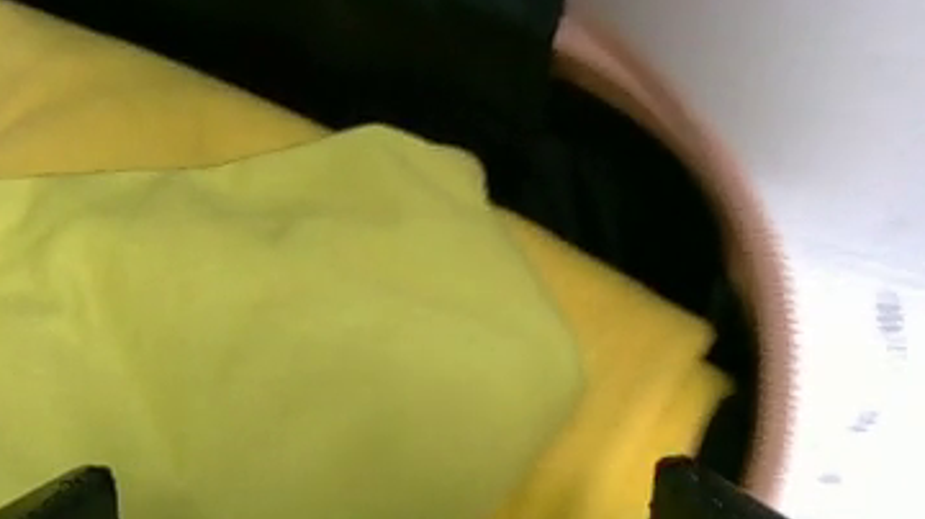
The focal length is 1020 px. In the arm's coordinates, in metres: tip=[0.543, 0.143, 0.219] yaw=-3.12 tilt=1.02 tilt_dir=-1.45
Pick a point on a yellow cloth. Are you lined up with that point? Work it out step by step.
Yellow cloth: at (106, 396)
Spot straight below the gripper: (439, 484)
Error right in the image ≈ -0.069 m
Error up in the image ≈ 0.018 m
Image right, in the arm's axes = (cos(yaw), sin(yaw)) = (cos(-3.12), sin(-3.12)) = (-1.000, -0.022)
Image up, in the arm's axes = (-sin(yaw), cos(yaw)) = (0.022, -1.000)
Move = error right × image right + error up × image up = -0.069 × (-1.000, -0.022) + 0.018 × (0.022, -1.000) = (0.069, -0.016) m
New position = tip + move = (0.543, 0.143) + (0.069, -0.016) = (0.612, 0.127) m
Length of the move = √(0.069² + (-0.016)²) = 0.071 m
Lined up (within 0.02 m)? 0.071 ≥ 0.02, so no
